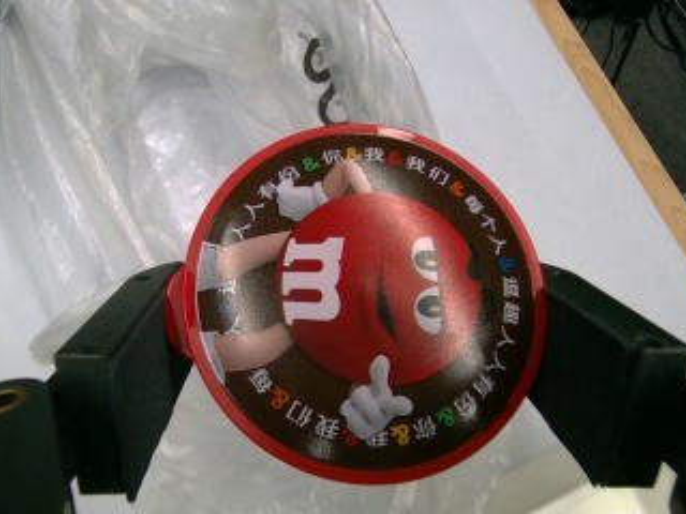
**Question:** If you measured from the camera, would the point at (534, 131) or the round tin seen at (365, 307) be closer?
**Answer:** the round tin seen at (365, 307)

**Question:** Which is farther out, the point at (404, 429) or the point at (541, 54)?
**Answer:** the point at (541, 54)

**Question:** Along the viewing direction, how far away is the point at (618, 375)? No need to be exact.
**Answer:** 7 cm

**Question:** Estimate the real-world distance between the round tin seen at (365, 307) and the point at (534, 131). No need to be exact.
**Answer:** 32 cm

**Question:** how far is the point at (618, 375) from the point at (404, 429) in real life
No need to be exact.
**Answer:** 3 cm

